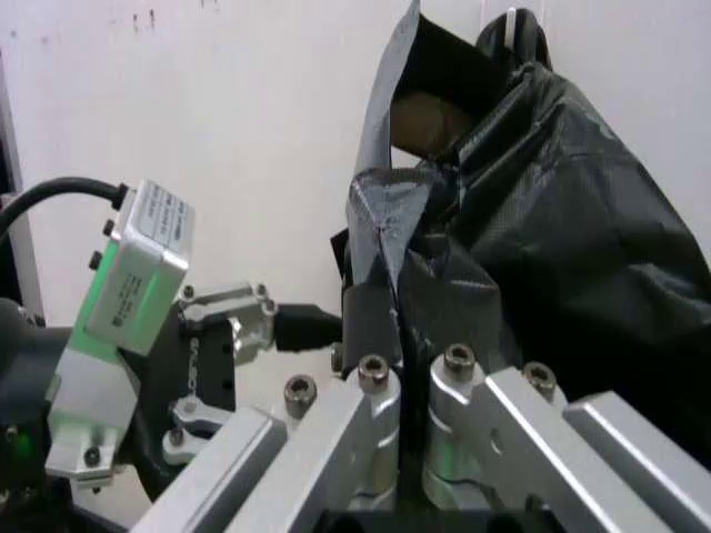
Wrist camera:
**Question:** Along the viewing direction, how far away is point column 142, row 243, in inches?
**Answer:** 5.2

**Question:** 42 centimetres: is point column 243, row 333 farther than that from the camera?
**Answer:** Nope.

